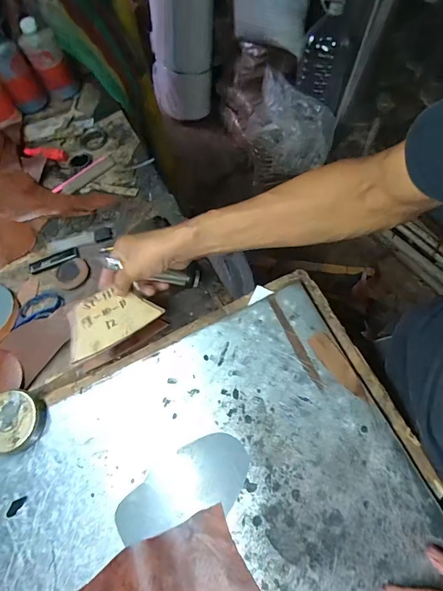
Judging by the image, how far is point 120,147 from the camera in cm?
74.3

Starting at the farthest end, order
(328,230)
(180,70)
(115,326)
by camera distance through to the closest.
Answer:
(180,70), (115,326), (328,230)

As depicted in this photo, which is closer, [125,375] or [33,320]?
[125,375]

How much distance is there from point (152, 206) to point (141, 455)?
0.412 metres

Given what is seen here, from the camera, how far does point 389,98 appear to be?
1500 millimetres

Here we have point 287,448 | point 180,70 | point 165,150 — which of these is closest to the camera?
point 287,448

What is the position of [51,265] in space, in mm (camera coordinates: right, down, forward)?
(-286, -51, 622)

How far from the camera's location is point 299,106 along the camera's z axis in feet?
4.876

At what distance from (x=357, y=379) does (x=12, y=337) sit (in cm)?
49.8

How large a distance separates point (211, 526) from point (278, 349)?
217 millimetres

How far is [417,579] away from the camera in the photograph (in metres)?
0.367

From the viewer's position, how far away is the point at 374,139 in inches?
64.64

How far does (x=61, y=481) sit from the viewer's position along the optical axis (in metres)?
0.460

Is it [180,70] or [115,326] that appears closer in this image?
[115,326]

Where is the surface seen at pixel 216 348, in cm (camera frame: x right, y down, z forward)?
(-0.6, 7.1, 49.3)

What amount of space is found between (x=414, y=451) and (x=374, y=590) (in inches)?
5.68

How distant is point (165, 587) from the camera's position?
0.397m

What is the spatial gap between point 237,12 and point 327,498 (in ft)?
6.008

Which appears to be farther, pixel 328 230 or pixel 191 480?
pixel 191 480

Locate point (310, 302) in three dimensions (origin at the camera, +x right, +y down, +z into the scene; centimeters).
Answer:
(12.3, 0.9, 49.5)

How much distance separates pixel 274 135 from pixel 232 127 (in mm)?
413

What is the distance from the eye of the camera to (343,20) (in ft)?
4.368

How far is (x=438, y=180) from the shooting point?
274mm
